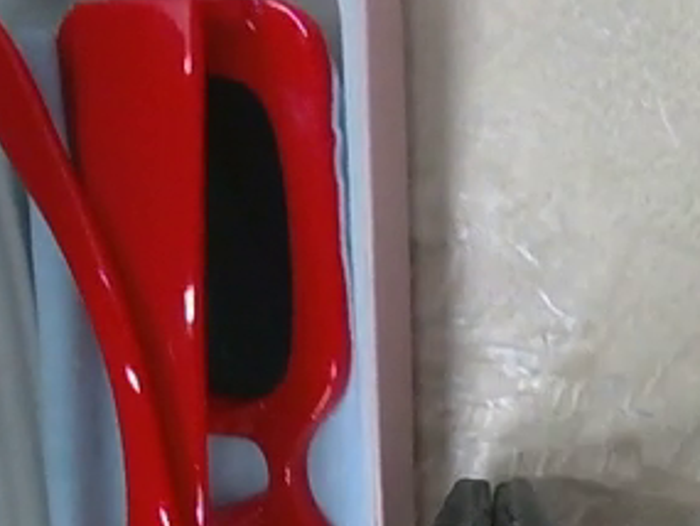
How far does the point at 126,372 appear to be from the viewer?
147mm

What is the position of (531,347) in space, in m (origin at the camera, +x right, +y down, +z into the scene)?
(0.027, 0.013, 0.142)

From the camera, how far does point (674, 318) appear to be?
0.431 feet

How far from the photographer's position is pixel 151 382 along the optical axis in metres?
0.148

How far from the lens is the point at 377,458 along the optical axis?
5.74 inches

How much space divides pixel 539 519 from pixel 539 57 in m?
0.063

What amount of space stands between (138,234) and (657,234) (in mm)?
74

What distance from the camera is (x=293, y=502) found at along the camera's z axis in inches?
6.17

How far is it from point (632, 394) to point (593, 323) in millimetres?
12

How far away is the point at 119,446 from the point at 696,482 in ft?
0.301

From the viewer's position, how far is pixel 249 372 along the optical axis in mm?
155

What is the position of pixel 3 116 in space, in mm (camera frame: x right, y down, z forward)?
(-49, -20, 152)

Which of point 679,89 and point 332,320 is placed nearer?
point 679,89

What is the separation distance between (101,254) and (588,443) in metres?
0.077

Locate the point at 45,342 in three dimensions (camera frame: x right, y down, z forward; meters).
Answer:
(-0.049, 0.014, 0.165)

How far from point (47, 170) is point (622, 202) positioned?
0.270 feet

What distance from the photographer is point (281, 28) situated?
5.64 inches

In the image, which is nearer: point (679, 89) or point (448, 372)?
point (679, 89)

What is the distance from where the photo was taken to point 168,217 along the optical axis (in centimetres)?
14.3

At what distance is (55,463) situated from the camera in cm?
16.8
